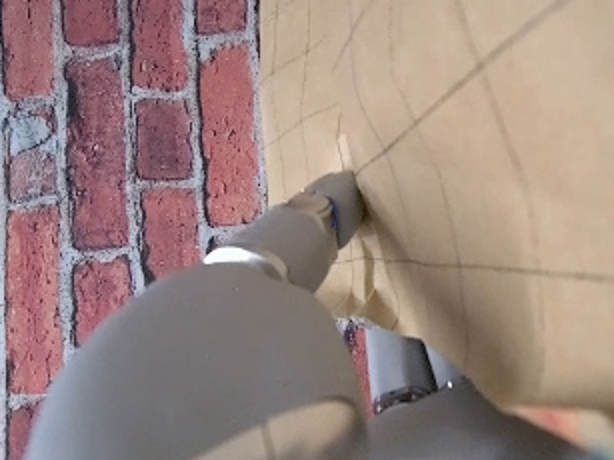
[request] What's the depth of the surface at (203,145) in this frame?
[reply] Approximately 518 millimeters
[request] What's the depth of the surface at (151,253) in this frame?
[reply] Approximately 506 millimeters
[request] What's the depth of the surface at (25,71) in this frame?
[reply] Approximately 563 millimeters
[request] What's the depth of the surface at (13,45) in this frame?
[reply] Approximately 571 millimeters
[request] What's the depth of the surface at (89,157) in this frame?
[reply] Approximately 535 millimeters
